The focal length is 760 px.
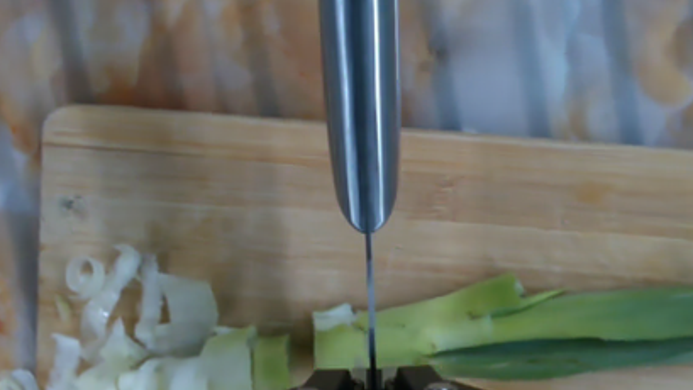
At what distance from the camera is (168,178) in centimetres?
33.6

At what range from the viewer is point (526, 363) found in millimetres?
328

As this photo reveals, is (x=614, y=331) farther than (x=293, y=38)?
No

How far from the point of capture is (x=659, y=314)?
0.323 m

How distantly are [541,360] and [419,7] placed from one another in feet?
0.538

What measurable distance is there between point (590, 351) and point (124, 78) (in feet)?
0.779

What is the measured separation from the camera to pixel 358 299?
339 millimetres

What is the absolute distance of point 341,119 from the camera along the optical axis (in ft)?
0.541

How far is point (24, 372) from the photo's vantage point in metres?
0.353

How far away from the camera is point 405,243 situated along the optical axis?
337 millimetres

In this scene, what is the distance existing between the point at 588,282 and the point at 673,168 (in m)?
0.062

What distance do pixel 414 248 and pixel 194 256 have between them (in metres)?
0.097

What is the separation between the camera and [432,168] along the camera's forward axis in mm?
333

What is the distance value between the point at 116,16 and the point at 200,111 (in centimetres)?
5.5

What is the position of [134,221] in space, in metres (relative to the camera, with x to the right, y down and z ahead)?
(-0.092, 0.011, 0.338)

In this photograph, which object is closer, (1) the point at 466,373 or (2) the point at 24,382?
(1) the point at 466,373

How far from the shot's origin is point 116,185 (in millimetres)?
337

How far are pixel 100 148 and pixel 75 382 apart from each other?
0.331ft

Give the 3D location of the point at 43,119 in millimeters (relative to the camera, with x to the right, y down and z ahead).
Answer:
(-136, -34, 351)

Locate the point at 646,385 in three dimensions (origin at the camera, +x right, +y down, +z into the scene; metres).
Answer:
(0.135, 0.086, 0.341)
